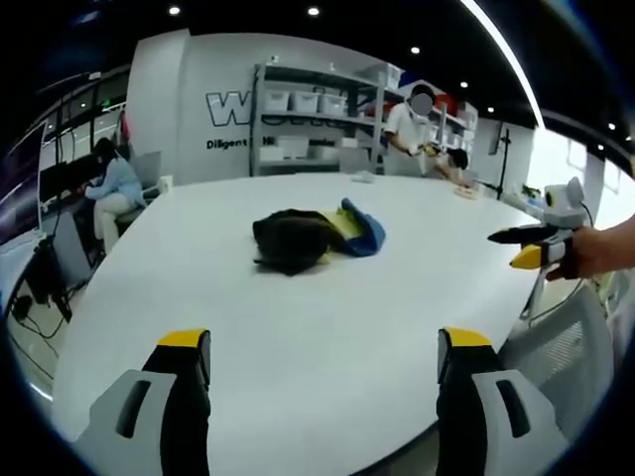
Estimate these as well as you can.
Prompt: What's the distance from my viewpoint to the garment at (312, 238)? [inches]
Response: 14.0 in

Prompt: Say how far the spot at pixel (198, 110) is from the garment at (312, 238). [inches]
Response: 103.3 in

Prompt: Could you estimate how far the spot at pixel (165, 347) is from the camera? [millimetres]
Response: 71 mm

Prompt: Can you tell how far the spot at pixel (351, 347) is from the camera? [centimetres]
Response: 22.8 cm

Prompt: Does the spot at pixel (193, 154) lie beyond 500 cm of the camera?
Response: nope

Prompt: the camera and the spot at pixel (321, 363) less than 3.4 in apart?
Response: nope

